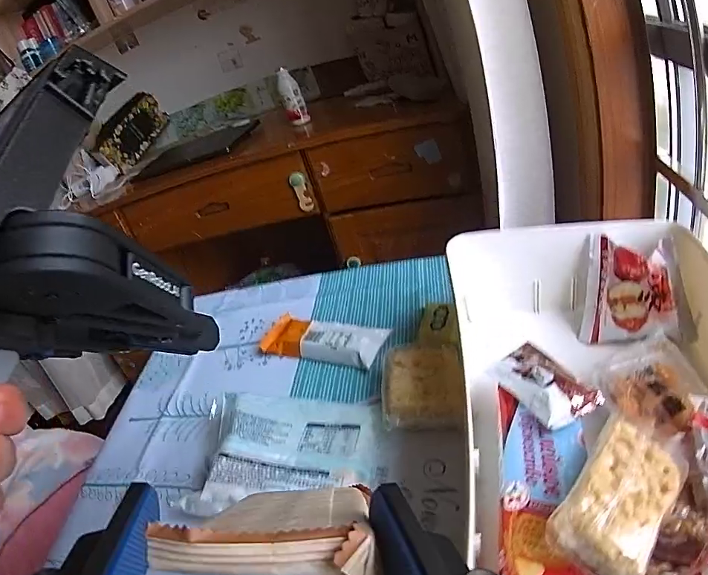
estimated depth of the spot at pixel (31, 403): 1.33 m.
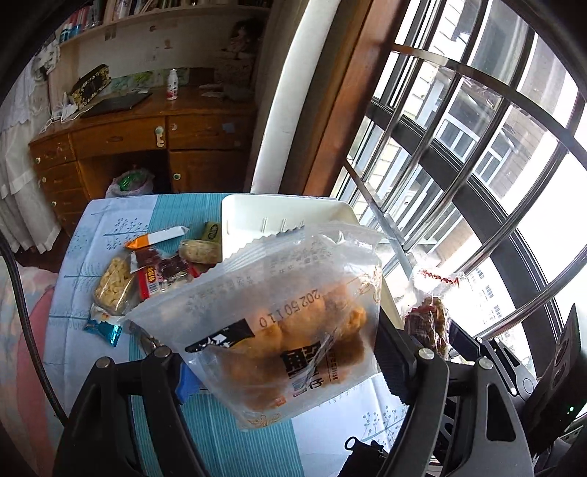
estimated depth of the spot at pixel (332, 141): 0.59 m.
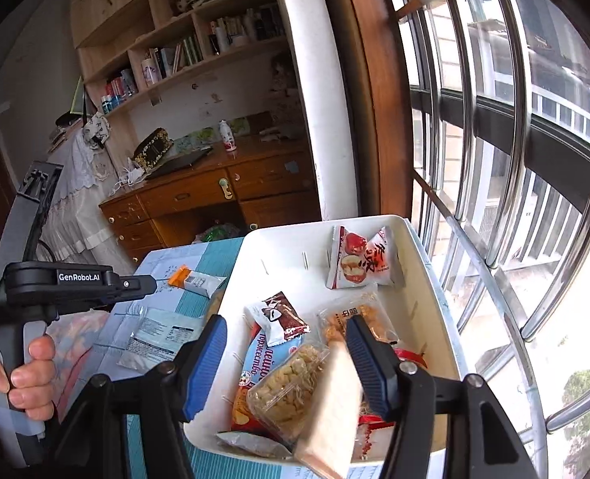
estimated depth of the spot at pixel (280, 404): 0.18 m.
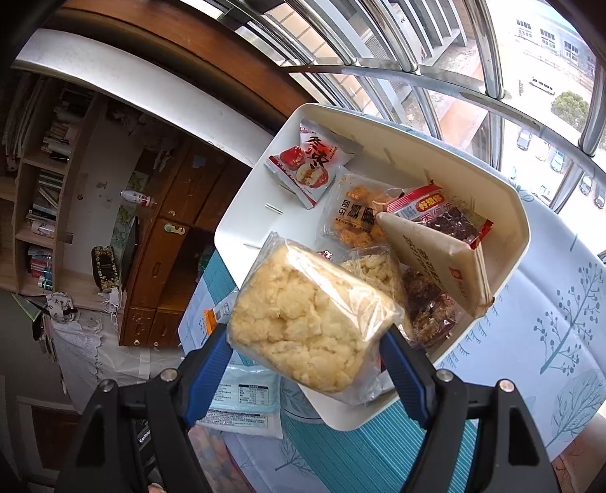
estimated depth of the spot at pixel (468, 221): 0.17 m.
